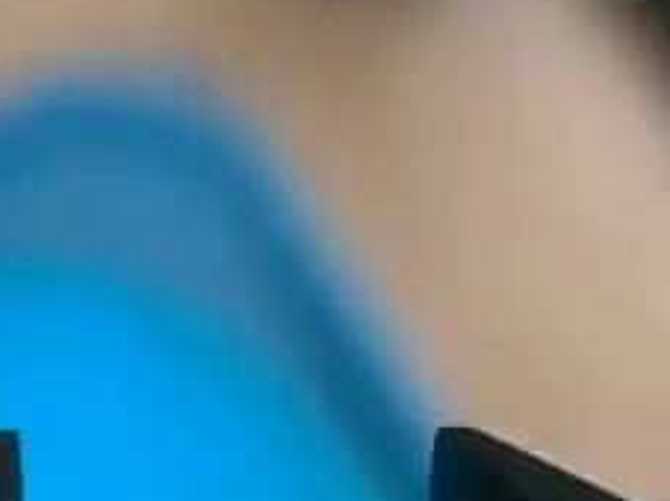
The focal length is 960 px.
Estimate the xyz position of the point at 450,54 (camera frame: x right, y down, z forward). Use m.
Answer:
(0.039, -0.071, 0.368)

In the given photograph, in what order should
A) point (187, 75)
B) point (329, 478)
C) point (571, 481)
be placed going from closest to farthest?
point (571, 481) < point (329, 478) < point (187, 75)

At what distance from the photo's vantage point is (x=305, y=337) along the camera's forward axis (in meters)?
0.308

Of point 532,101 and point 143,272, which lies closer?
point 143,272

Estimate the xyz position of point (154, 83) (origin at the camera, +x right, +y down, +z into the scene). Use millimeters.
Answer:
(-63, -58, 327)

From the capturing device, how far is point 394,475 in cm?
29.2

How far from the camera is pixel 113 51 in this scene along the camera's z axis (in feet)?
1.083

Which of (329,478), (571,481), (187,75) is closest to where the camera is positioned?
(571,481)

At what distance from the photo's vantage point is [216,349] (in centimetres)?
29.1

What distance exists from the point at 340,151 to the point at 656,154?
0.117 meters

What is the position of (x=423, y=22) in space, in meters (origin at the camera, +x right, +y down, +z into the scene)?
(0.030, -0.084, 0.372)

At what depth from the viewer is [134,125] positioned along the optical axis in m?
0.319

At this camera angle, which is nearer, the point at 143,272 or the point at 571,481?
the point at 571,481

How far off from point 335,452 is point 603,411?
0.090 meters

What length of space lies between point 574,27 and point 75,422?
246mm

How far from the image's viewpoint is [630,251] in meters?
0.351

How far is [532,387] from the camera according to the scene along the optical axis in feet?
1.044

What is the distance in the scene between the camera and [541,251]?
341 millimetres

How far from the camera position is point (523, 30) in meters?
0.383

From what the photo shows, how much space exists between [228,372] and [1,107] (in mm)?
113

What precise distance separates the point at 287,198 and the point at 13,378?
0.110 meters

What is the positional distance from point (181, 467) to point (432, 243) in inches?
4.53
